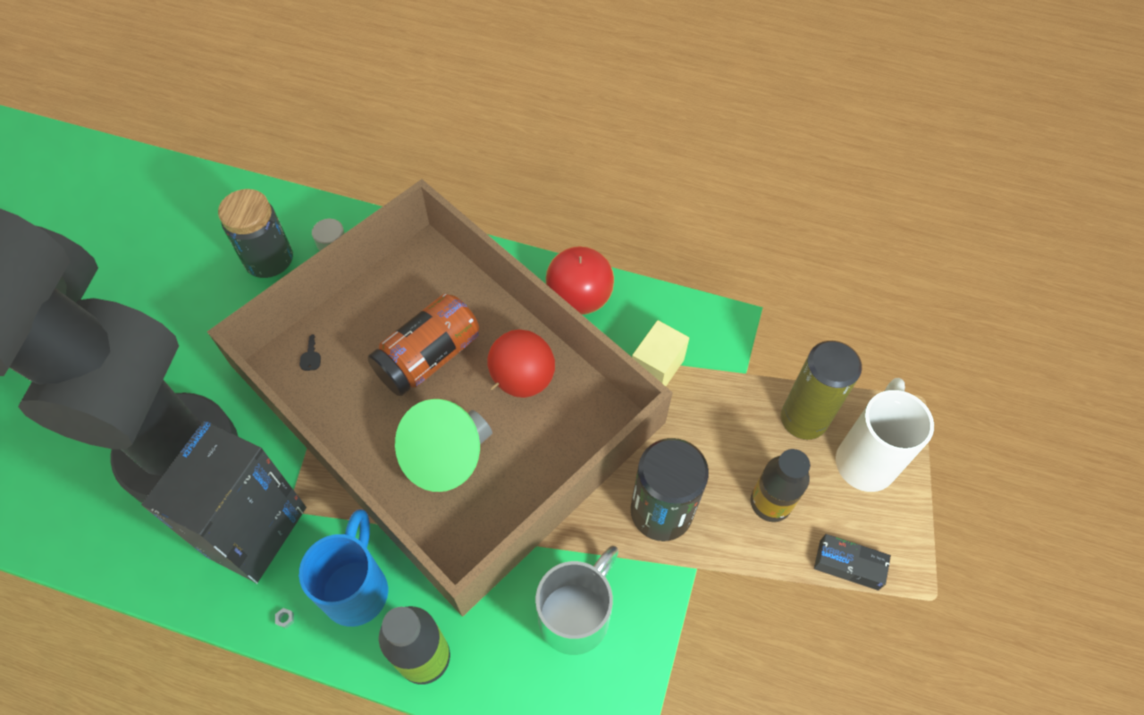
1. distance camera the nut seen at (281,615)
87.2 cm
2. Work out how far the bottle seen at (414,644) is from the camera's viewpoint.
74.6 cm
3. how far apart the nut seen at (281,615) and the bottle seen at (414,644)
19.9 cm
4. Estimate how far from the lens the mug seen at (576,604) is.
87.9 cm
5. How far into the scene is the can seen at (820,389), counting from the camera?
86.7 cm
